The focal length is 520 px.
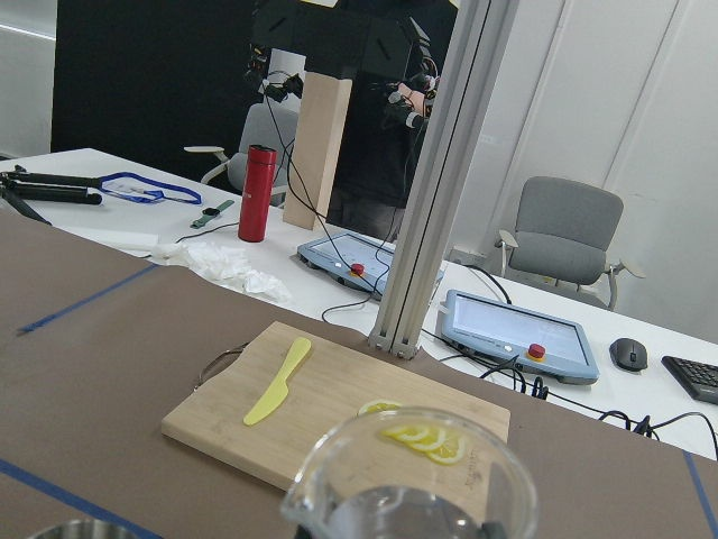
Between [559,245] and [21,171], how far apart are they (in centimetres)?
195.6

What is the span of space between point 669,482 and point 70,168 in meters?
1.513

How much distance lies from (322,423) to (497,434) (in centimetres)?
20.4

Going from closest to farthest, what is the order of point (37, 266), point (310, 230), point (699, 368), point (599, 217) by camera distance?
point (37, 266) → point (699, 368) → point (310, 230) → point (599, 217)

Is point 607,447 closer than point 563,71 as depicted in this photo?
Yes

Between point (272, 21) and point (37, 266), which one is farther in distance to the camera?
point (272, 21)

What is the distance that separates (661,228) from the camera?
236.0cm

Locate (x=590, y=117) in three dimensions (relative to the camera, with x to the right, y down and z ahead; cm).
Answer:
(101.1, -66.0, 227.7)

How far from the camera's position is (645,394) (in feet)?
3.211

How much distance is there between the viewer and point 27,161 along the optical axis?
140.5 cm

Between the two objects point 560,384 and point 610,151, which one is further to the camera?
point 610,151

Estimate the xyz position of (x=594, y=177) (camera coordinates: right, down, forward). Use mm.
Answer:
(1063, -408, 2360)

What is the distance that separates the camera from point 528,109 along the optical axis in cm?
232.6

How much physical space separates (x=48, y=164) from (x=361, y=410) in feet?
4.179

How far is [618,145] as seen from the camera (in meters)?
2.286

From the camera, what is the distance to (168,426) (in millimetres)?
505

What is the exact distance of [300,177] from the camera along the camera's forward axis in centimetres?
136.1

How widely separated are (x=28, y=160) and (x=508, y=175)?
1914mm

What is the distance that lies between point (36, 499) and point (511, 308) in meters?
0.928

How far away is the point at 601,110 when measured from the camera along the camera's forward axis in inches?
88.83

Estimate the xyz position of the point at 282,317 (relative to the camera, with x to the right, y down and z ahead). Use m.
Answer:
(-0.114, 0.072, 0.756)

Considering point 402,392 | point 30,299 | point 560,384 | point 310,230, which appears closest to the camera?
point 402,392

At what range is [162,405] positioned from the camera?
548 millimetres
